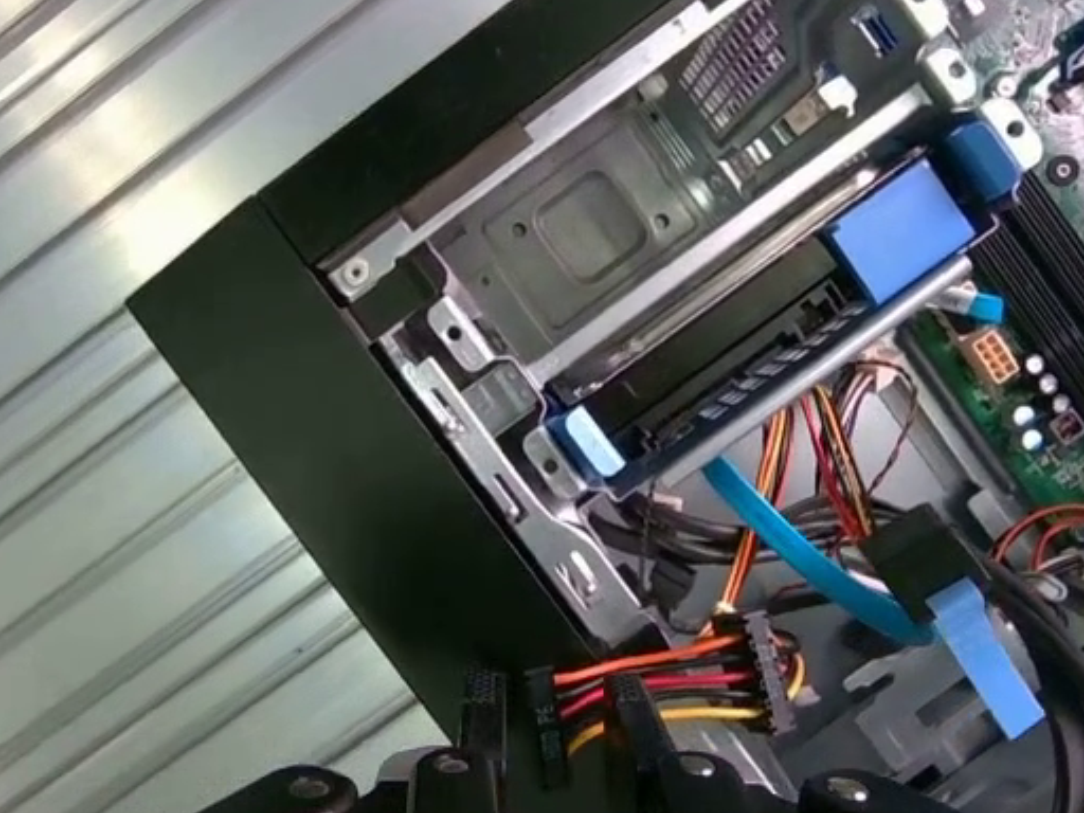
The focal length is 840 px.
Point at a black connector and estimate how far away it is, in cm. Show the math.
Location: (917, 555)
Edges: (899, 517), (943, 590)
Apparent size = √((943 - 899)² + (590 - 517)²) = 85 px
Actual size ≈ 1.3 cm
Distance from the camera = focal length × actual size / apparent size = 840 × 1.3 / 85 = 12.8 cm
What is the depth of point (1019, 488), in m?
0.331
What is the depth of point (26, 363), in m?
0.349
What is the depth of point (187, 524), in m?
0.351
